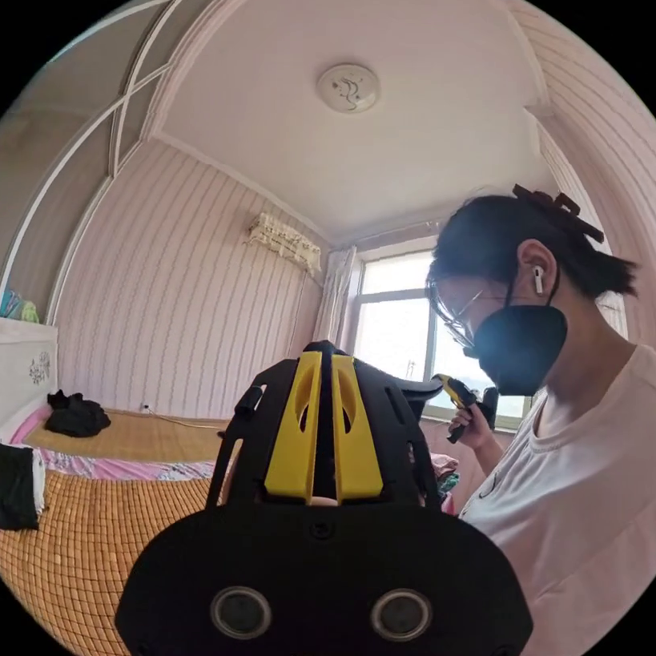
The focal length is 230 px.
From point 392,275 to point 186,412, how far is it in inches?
111.36

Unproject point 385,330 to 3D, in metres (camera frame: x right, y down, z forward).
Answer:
(0.702, 0.023, 2.697)

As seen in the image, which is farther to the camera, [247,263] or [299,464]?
[247,263]

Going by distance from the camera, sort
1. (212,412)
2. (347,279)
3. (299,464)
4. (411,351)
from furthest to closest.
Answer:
(347,279), (411,351), (212,412), (299,464)

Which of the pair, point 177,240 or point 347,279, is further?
point 347,279

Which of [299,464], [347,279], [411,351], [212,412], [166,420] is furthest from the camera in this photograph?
[347,279]

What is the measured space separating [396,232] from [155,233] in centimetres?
266.0

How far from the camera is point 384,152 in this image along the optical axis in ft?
5.759

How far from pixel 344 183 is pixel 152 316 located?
2.302 meters

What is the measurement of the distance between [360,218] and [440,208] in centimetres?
100.5

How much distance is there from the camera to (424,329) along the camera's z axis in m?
2.356

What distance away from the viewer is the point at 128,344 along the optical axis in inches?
55.89

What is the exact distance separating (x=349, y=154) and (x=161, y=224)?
186.4cm

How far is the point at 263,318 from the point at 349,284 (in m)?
1.220

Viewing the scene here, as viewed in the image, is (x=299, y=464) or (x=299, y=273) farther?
(x=299, y=273)

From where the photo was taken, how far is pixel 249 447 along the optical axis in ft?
0.216

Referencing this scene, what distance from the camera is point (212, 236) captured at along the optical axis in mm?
1979

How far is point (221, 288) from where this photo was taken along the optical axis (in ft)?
6.757

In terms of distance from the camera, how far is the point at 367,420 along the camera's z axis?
0.078 m

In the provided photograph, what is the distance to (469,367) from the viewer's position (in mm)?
1855

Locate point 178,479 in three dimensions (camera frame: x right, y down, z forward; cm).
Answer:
(-71.5, 69.0, 76.6)

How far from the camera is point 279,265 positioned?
256.1 cm

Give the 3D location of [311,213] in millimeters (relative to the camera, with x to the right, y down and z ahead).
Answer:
(-208, -1494, 2754)
